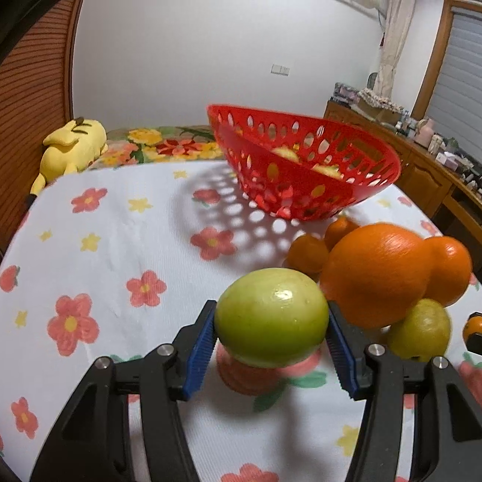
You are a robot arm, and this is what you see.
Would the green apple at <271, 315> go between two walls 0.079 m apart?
Yes
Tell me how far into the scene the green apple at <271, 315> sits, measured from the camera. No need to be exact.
9 cm
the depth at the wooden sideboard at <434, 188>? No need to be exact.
112 cm
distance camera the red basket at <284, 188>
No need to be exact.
20 cm
